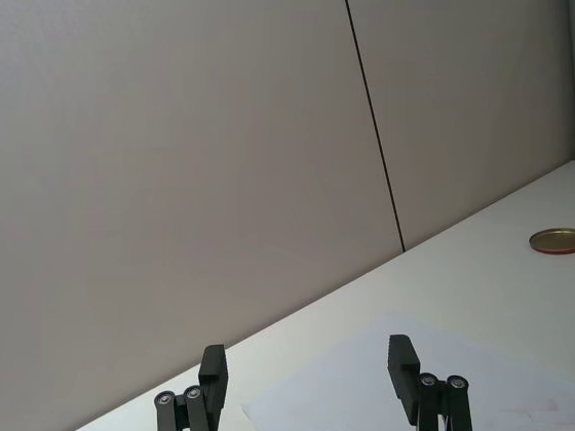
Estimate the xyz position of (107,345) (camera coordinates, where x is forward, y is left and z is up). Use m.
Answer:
(0.441, 0.198, -0.143)

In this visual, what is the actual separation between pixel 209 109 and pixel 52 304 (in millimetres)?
266

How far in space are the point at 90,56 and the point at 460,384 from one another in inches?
16.58

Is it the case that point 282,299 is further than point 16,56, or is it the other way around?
point 282,299

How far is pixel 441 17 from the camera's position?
23.83 inches

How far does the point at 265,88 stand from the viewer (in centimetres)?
49.0

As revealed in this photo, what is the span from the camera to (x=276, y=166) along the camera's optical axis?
1.679ft

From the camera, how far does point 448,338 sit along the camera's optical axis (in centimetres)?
41.8

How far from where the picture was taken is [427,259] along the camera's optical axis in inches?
23.16

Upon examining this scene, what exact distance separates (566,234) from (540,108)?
317 millimetres

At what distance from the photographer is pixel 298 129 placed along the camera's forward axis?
519 millimetres

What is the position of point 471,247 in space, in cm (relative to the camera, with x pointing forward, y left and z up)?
(58.5, -26.7, -4.7)

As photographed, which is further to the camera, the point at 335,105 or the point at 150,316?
the point at 335,105

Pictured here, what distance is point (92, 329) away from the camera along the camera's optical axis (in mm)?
433

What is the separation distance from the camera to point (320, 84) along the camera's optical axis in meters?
0.526

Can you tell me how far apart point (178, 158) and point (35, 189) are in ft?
0.470

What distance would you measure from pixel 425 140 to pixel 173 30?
39.5 centimetres

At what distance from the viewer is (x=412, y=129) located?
1.997 feet

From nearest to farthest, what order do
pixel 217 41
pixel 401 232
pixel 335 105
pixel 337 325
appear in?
1. pixel 217 41
2. pixel 337 325
3. pixel 335 105
4. pixel 401 232

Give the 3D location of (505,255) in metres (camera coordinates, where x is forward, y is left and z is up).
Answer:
(0.542, -0.294, -0.053)

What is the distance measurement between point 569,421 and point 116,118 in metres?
0.474

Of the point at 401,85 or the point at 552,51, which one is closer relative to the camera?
the point at 401,85

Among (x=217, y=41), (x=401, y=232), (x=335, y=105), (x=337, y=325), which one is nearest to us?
(x=217, y=41)
